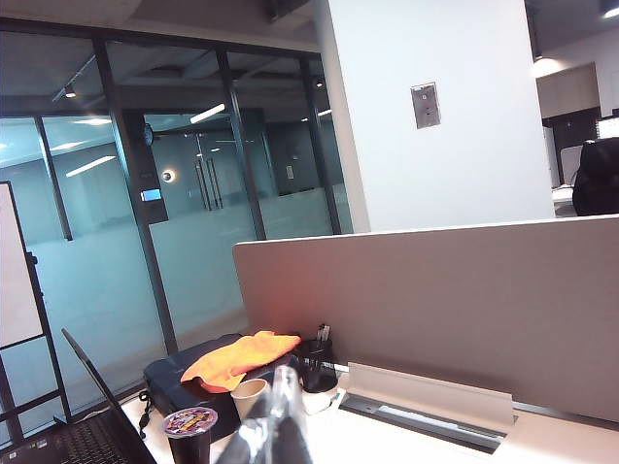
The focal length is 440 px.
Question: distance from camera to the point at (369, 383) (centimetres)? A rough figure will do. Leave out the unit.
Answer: 95

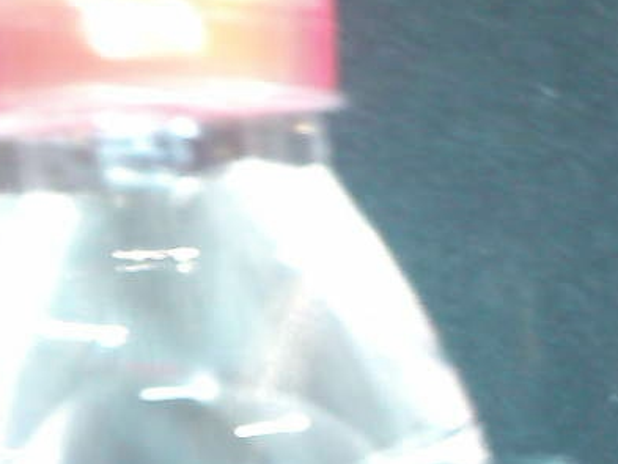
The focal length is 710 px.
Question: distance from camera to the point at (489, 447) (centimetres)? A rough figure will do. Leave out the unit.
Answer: 11

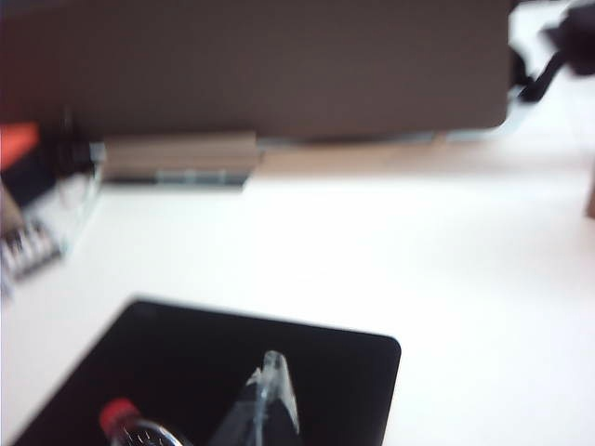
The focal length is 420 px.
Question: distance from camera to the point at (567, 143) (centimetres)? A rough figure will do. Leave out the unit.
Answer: 63

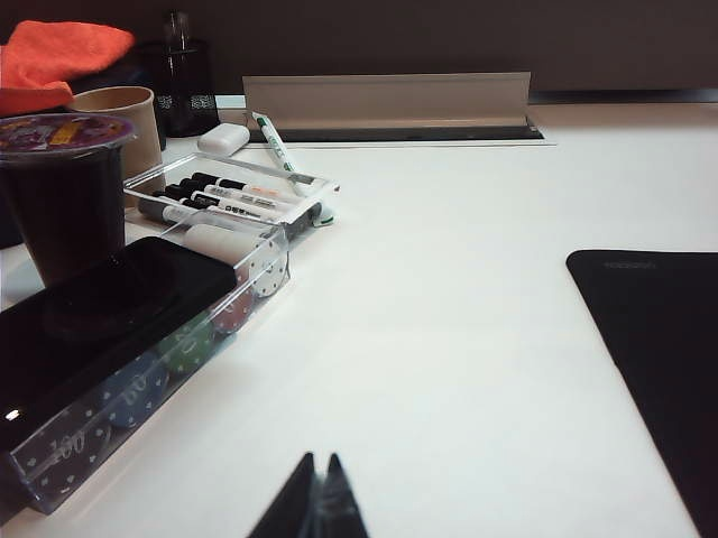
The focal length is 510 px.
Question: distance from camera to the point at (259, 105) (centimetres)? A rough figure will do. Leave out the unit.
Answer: 65

